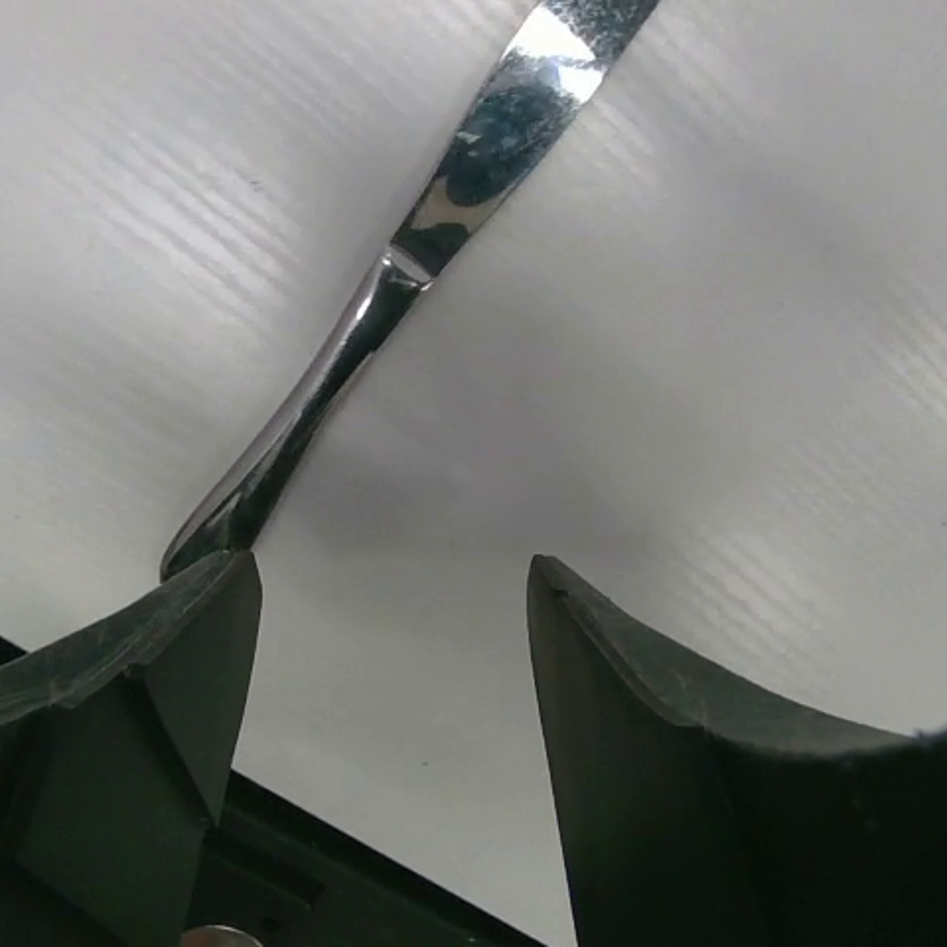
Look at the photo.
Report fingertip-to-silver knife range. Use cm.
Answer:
9.9 cm
